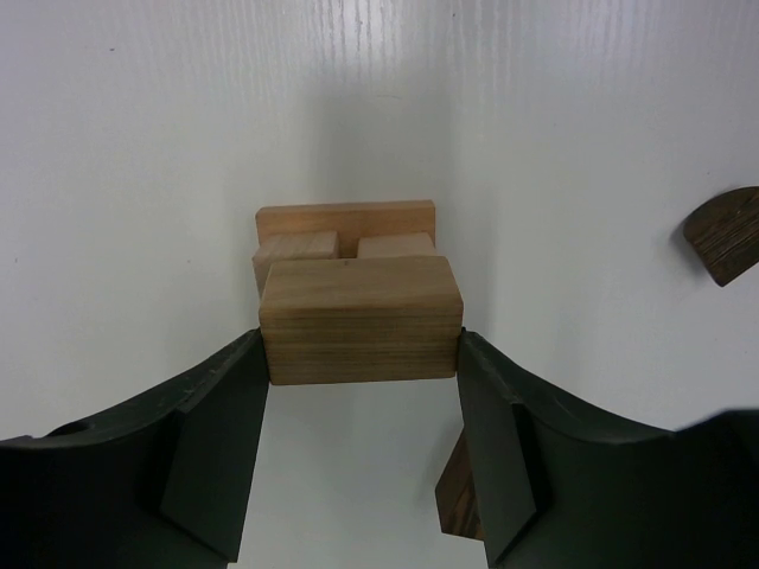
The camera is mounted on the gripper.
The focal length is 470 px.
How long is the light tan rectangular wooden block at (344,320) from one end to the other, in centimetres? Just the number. 5.9
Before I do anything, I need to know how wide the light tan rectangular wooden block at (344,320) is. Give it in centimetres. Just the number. 3.9
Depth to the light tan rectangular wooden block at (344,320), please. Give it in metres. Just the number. 0.138
